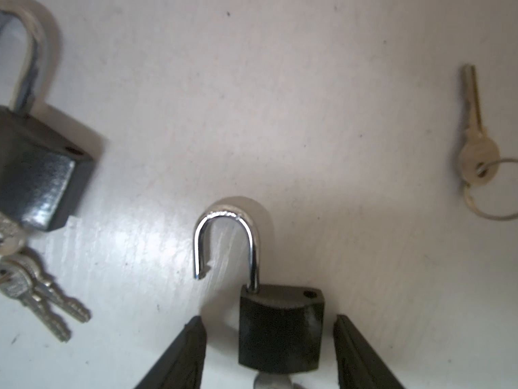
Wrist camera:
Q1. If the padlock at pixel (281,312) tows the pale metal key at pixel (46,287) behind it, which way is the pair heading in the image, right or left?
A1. right

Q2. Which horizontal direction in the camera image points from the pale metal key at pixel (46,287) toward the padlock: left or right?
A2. right

